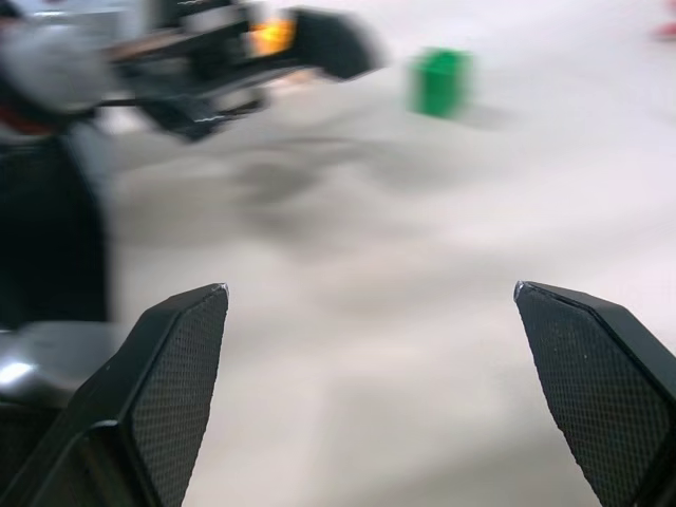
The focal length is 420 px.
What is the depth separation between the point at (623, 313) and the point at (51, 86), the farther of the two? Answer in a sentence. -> With the point at (623, 313) set to zero depth, the point at (51, 86) sits at 186 mm.
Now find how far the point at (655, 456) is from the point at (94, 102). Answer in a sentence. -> The straight-line distance between the point at (94, 102) and the point at (655, 456) is 328 mm.
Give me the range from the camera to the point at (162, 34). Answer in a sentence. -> The distance between the lens and the point at (162, 34) is 200 mm.
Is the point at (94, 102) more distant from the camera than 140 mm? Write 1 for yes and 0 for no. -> 1
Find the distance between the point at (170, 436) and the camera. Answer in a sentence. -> Seen from the camera, the point at (170, 436) lies at a depth of 66 mm.
